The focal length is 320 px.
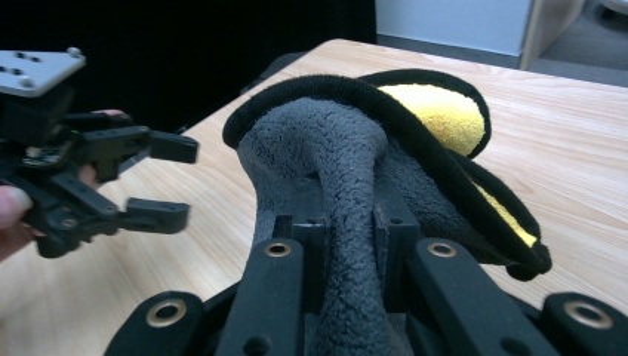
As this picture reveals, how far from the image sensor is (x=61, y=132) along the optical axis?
22.7 centimetres

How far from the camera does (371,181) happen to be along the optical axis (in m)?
0.087

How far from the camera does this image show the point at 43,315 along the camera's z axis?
301mm

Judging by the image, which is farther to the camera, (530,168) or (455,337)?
(530,168)

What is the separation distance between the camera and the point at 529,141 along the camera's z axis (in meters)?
0.316

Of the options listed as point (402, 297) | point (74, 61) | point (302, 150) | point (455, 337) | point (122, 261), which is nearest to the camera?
point (455, 337)

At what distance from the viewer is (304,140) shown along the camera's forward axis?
0.098m

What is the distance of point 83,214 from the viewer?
201 millimetres

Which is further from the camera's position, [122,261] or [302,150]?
[122,261]

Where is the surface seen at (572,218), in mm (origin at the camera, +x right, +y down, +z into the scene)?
(204, 32, 251)

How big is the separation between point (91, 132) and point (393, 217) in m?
0.269

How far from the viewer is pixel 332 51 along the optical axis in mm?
563

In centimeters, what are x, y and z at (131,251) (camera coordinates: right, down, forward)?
(-19.0, 7.7, 33.3)

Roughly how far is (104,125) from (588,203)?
405 millimetres

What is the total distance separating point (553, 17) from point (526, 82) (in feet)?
4.304

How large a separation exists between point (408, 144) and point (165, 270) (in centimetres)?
28.4

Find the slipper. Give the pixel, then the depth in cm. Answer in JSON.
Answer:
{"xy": [384, 149], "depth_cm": 10.2}

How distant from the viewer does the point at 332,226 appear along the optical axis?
0.082 metres
